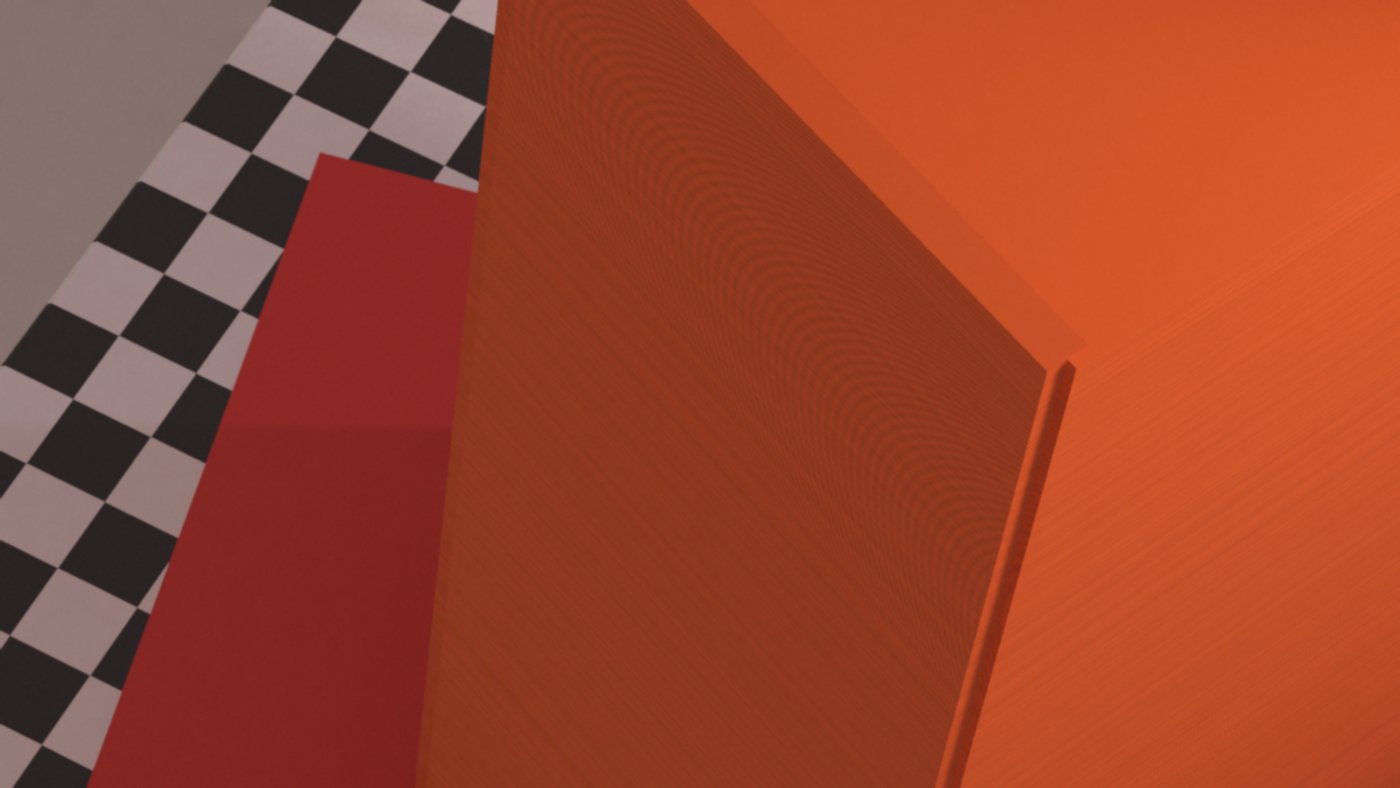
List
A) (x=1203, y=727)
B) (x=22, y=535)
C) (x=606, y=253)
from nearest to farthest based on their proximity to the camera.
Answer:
(x=606, y=253), (x=1203, y=727), (x=22, y=535)

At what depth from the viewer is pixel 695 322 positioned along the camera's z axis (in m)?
1.450

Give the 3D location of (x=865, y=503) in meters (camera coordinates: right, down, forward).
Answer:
(0.045, 0.030, 1.422)

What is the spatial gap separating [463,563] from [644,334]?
215 millimetres

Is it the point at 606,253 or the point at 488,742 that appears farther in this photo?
the point at 488,742

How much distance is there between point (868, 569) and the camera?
1.440 meters

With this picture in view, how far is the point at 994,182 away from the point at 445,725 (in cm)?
48.1

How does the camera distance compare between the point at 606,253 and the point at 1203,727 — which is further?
the point at 1203,727

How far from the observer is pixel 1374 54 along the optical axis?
1373 millimetres

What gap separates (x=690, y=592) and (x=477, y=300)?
0.380ft

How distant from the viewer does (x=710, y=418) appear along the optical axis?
58.00 inches

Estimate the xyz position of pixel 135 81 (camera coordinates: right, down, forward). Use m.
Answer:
(-0.319, -0.176, 2.926)

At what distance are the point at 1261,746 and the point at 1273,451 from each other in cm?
21.9

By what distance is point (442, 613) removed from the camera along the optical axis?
5.680ft

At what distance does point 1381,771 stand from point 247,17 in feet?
4.388

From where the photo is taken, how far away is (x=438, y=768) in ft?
5.849

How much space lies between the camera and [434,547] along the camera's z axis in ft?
6.307

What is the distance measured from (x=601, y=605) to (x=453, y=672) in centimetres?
13.9

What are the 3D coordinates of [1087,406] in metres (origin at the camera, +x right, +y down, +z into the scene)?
(0.099, 0.003, 1.330)

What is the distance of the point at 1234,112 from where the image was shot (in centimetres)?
135.7

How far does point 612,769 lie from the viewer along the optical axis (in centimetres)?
165.9

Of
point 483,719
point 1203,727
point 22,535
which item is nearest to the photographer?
point 1203,727
